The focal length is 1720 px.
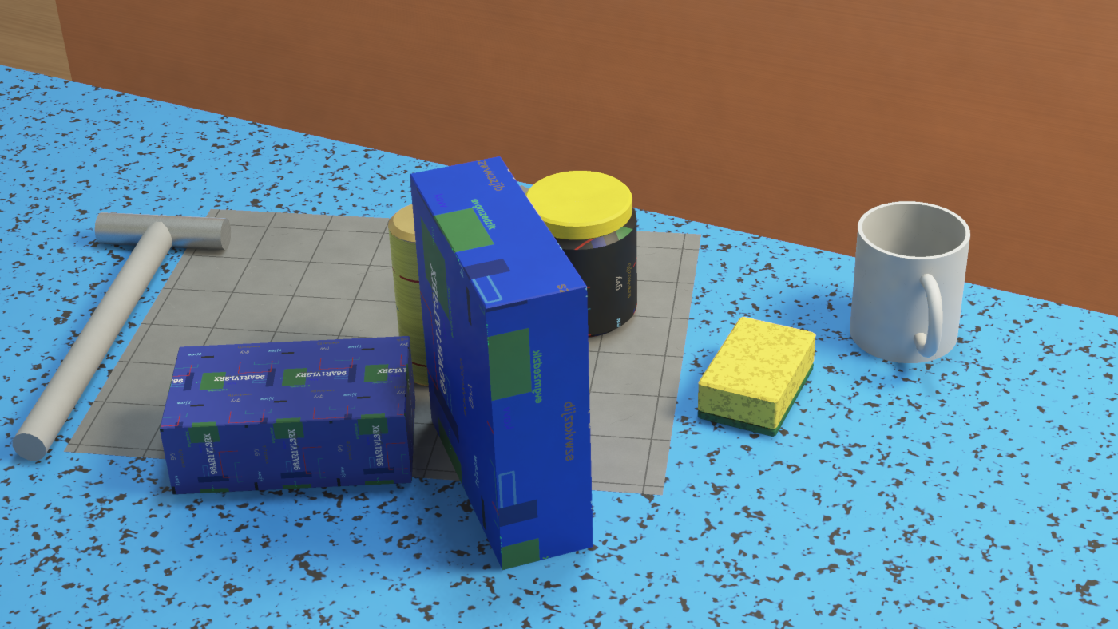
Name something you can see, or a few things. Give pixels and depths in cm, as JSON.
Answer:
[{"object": "jar", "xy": [594, 239], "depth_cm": 128.1}, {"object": "mug", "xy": [909, 289], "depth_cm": 125.5}]

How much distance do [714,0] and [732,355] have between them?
53.9cm

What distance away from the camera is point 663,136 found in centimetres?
178.2

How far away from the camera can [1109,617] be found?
3.500 ft

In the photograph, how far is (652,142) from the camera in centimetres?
179.3

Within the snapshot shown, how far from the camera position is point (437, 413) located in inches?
48.12

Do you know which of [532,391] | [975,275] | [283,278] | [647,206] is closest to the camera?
[532,391]

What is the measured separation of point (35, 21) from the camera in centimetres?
375.7

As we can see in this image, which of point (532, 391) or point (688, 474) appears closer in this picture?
point (532, 391)

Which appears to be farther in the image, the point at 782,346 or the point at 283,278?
the point at 283,278

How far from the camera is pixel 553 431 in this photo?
42.05 inches

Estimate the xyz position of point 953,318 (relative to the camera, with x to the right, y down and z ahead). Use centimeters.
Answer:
(29.5, 0.3, 128.6)

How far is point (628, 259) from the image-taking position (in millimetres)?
1308

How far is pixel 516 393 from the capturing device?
3.418ft

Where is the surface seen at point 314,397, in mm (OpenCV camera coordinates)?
(-168, 57, 1180)

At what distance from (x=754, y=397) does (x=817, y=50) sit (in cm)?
54.9

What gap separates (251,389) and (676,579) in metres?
0.323

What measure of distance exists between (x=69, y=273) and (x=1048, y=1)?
0.879 metres
